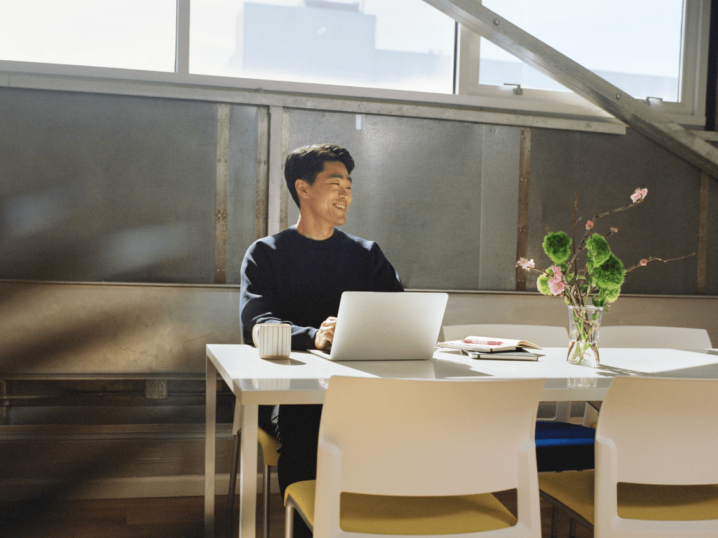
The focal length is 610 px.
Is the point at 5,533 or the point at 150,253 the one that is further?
the point at 150,253

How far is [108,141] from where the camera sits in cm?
299

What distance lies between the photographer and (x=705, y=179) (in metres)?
3.54

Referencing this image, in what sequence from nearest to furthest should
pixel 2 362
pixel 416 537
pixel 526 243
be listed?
pixel 416 537 < pixel 2 362 < pixel 526 243

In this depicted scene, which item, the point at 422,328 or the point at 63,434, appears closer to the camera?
the point at 422,328

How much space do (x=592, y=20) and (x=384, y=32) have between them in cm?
127

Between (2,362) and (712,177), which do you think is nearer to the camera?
(2,362)

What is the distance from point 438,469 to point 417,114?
246 centimetres

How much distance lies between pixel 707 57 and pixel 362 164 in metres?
2.24

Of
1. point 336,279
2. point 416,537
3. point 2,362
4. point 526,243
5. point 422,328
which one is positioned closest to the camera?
point 416,537

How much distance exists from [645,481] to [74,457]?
262 centimetres

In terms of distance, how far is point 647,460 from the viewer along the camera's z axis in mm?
1247

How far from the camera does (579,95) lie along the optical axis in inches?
136

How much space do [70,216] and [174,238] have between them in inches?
19.1

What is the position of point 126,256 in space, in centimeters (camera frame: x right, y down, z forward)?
(-113, -6, 300)

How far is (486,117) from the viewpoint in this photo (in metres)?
3.31

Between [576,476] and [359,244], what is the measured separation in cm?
128

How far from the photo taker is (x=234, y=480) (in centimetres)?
229

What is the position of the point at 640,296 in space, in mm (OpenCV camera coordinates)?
(1573, 156, 3390)

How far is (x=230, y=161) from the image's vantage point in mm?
3099

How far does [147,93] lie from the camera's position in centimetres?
301

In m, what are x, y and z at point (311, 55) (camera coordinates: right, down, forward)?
(-0.25, -1.13, 3.25)

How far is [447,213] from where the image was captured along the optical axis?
10.8 feet
